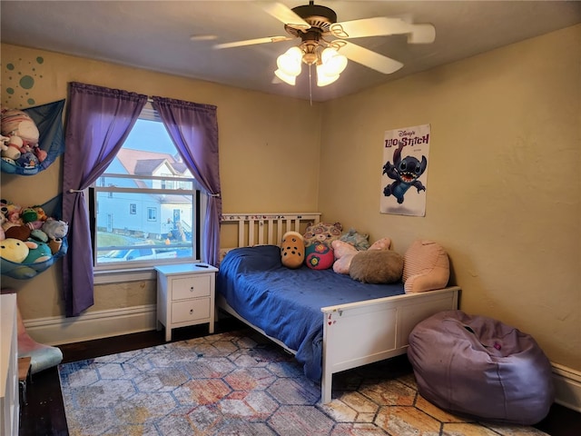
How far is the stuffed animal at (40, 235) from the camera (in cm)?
277.9
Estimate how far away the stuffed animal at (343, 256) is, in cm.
369.7
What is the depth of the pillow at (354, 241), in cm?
384.8
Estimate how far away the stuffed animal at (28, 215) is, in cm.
282.4
